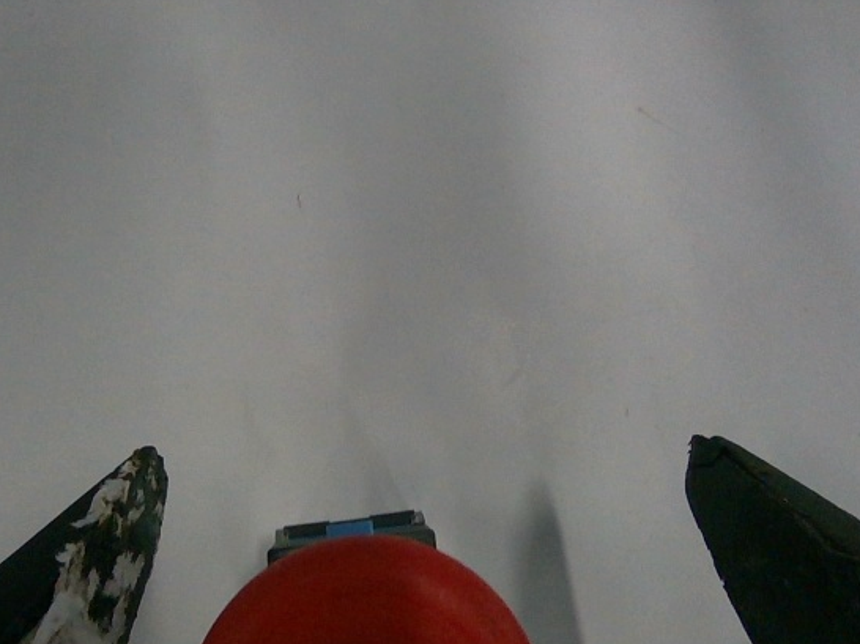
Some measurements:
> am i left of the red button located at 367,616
no
